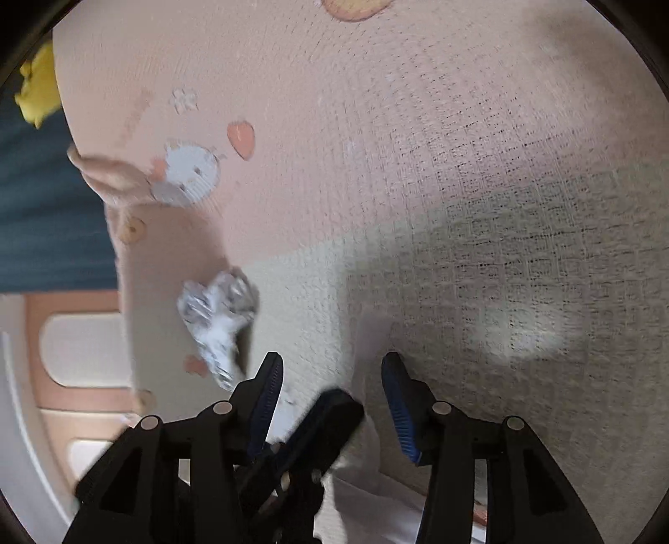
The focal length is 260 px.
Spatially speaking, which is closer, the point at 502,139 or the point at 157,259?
the point at 502,139

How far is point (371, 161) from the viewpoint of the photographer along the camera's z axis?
0.12 m

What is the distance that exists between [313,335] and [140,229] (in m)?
0.45

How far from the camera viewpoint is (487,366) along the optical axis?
74 mm

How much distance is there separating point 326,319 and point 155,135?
1.468 ft

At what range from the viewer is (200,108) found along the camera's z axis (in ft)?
0.88

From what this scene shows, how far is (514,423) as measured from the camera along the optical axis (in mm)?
56

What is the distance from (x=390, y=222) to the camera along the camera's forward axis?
11.3cm

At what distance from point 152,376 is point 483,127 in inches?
22.15

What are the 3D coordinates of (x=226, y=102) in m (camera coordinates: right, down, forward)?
(-0.142, -0.247, 0.254)

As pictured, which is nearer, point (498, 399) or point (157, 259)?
point (498, 399)

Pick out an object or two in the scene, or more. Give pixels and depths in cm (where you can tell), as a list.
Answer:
- yellow toy [40, 90]
- crumpled garment [220, 322]: 30.0 cm

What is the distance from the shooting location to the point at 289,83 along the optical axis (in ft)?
0.59

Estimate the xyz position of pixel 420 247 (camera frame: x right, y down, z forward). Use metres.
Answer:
(0.035, -0.016, 0.099)

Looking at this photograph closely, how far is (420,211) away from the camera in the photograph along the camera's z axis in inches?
3.85

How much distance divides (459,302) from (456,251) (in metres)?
0.02

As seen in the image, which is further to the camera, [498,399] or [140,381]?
[140,381]

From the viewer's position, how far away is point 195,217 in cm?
45.6
